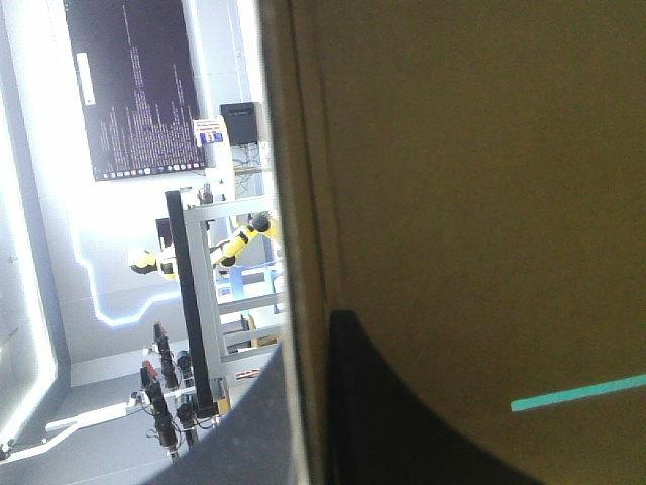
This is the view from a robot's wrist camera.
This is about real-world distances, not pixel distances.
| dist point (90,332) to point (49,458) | 1.24 m |
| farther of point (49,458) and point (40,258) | point (40,258) |
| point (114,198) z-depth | 4.36 m |
